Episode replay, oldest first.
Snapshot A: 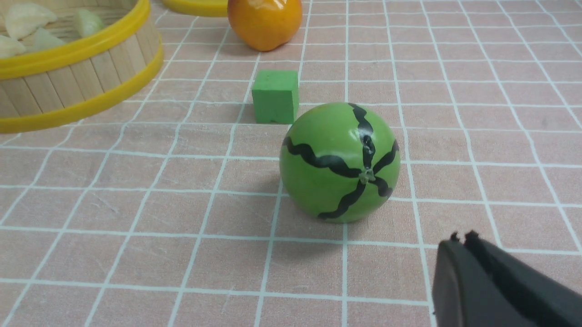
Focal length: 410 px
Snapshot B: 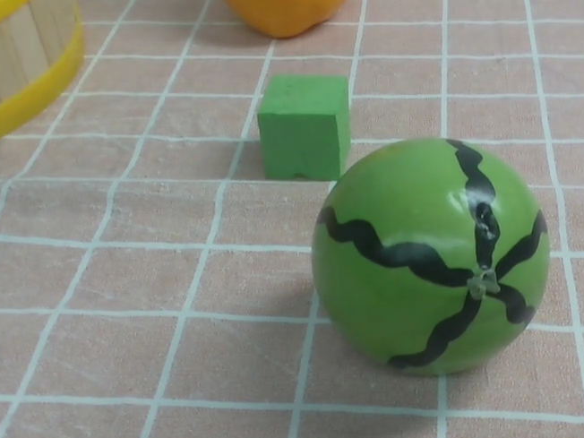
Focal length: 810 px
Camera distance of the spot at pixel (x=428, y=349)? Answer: Roughly 10 in.
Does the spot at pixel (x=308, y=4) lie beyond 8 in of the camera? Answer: Yes.
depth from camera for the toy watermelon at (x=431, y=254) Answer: Estimated at 9 in.
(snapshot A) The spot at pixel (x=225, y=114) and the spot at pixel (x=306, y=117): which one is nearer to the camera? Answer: The spot at pixel (x=306, y=117), I think.
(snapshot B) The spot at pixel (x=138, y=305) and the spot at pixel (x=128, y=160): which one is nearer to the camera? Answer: The spot at pixel (x=138, y=305), I think.
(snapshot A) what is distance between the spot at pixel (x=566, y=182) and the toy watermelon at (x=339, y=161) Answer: Best guess: 7 in.
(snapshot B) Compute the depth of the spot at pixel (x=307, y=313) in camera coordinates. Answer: 12 in.
